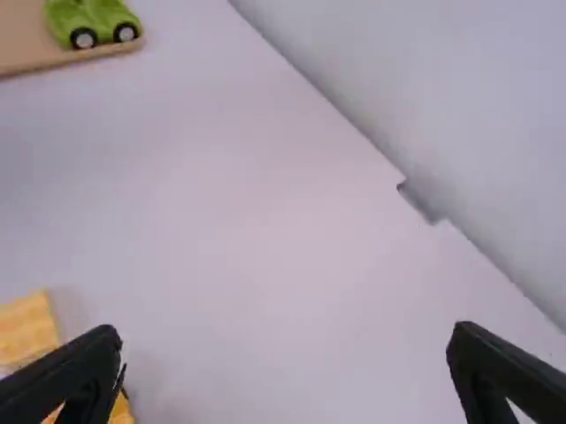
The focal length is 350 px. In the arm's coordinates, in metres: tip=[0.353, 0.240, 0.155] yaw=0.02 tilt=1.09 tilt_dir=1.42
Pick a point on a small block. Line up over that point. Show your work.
Small block: at (26, 328)
Spot straight below the gripper: (208, 413)
Gap right in the picture ≈ -0.127 m
Gap up in the picture ≈ 0.045 m
Picture right, in the arm's axes = (cos(yaw), sin(yaw)) = (cos(0.02), sin(0.02)) = (1.000, 0.020)
Picture up, in the arm's axes = (-sin(yaw), cos(yaw)) = (-0.020, 1.000)
Move = gap right × picture right + gap up × picture up = -0.127 × (1.000, 0.020) + 0.045 × (-0.020, 1.000) = (-0.128, 0.042) m
Target = tip + move = (0.353, 0.240) + (-0.128, 0.042) = (0.225, 0.282) m
Distance to move = √((-0.128)² + 0.042²) = 0.135 m
Lined up already (within 0.02 m)? 0.135 ≥ 0.02, so no
